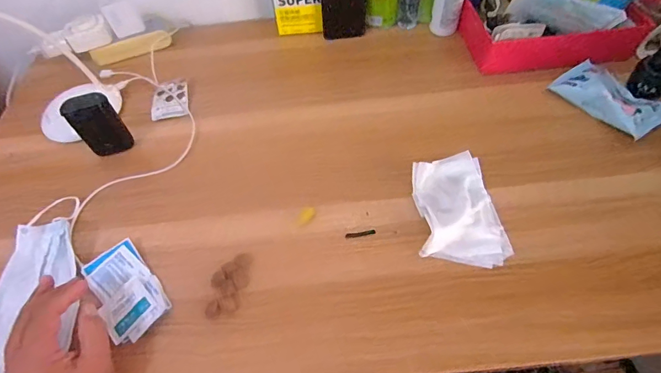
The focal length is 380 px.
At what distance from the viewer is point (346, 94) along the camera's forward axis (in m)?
0.578

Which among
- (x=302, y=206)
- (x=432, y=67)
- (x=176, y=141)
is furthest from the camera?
(x=432, y=67)

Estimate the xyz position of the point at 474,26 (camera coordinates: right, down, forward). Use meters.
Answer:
(0.221, -0.248, 0.584)

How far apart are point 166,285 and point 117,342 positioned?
0.066 m

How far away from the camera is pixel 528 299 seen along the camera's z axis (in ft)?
1.310

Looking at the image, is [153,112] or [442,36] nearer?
[153,112]

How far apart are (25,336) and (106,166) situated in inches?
9.83

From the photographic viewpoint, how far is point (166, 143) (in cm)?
51.8

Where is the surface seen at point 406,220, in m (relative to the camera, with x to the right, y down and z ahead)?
(0.087, 0.038, 0.447)

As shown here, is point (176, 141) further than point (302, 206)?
Yes

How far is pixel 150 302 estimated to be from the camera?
0.390 m

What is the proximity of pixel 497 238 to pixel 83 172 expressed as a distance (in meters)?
0.523

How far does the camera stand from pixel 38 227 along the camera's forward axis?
1.434ft

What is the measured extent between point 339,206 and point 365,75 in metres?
0.249

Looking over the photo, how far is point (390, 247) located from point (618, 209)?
0.264 metres

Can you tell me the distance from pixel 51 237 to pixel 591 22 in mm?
737

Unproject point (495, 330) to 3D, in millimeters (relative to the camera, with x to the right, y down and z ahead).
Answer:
(159, 138, 387)

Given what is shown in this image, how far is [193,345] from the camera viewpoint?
1.235ft

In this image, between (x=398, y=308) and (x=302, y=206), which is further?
(x=302, y=206)

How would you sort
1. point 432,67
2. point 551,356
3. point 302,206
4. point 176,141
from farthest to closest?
point 432,67 > point 176,141 > point 302,206 > point 551,356

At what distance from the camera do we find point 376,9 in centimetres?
60.9

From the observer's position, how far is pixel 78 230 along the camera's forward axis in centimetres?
44.3

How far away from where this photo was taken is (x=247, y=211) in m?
0.453
